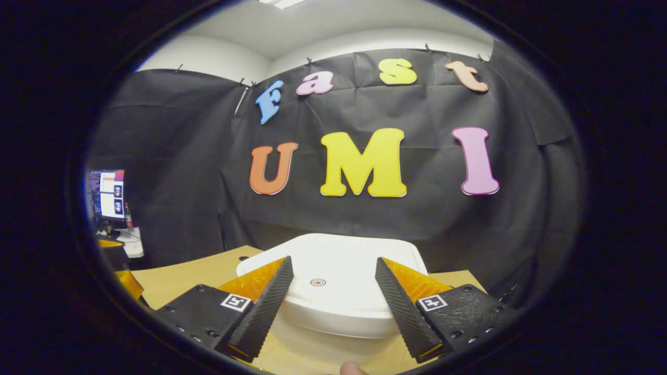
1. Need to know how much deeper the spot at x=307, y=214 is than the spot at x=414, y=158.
Looks like 16.3 cm.
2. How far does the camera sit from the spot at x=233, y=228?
About 88.9 cm from the camera.
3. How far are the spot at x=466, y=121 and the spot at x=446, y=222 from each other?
It comes to 46.4 cm.
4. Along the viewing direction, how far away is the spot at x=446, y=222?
It's roughly 48.9 cm from the lens.
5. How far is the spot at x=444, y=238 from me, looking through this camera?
49.2 cm.
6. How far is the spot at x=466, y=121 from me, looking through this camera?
About 45.0 cm.
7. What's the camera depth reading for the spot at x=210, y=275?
I'd say 44.8 cm.
